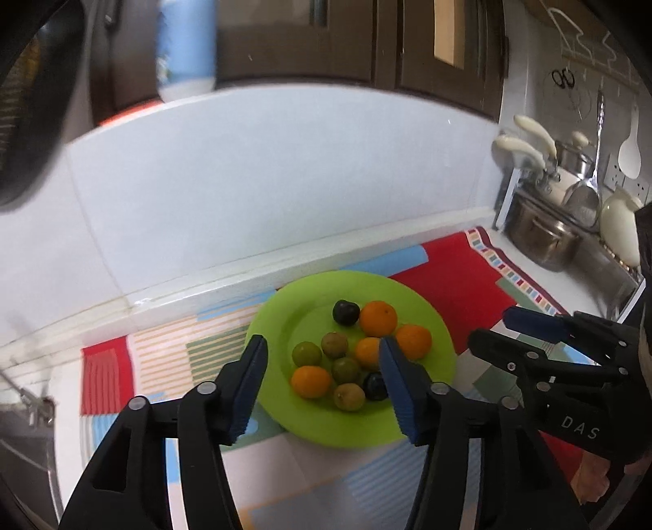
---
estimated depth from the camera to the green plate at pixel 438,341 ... 10 in
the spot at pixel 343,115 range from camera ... 9 in
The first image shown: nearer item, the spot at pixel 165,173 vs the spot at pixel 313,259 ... the spot at pixel 165,173
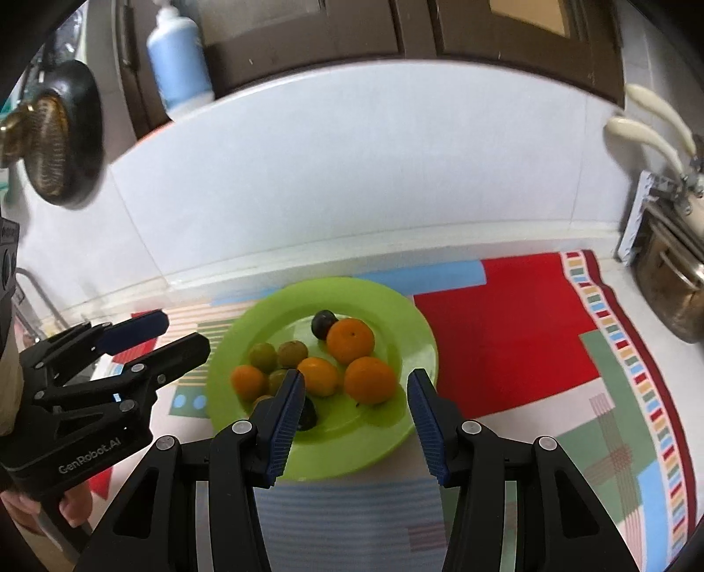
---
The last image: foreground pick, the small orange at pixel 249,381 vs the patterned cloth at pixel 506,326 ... the small orange
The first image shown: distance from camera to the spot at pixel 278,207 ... 10 in
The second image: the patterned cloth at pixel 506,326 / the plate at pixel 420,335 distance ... 4 in
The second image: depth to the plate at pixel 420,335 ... 9 in
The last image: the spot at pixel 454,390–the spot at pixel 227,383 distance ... 8 in
